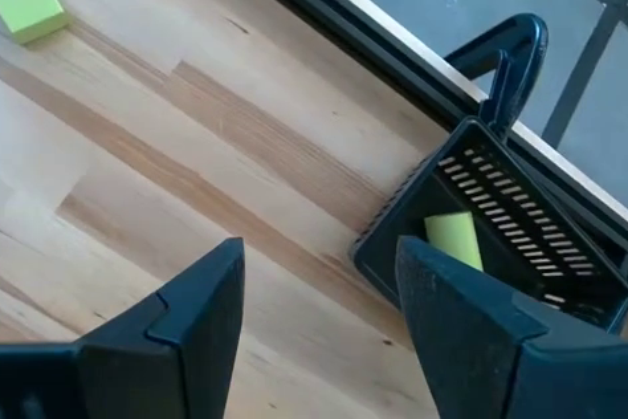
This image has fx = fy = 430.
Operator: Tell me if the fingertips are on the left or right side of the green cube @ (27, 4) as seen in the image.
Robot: right
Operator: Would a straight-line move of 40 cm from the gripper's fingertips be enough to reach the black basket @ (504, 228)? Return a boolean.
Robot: true
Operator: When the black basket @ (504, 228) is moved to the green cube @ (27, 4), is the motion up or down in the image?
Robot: up
